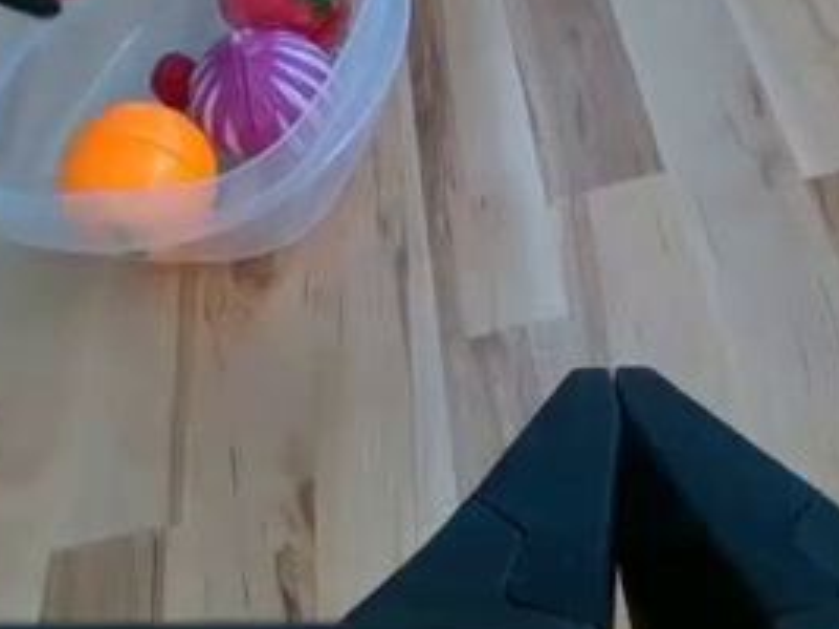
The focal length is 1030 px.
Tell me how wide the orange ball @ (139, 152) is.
0.047 m

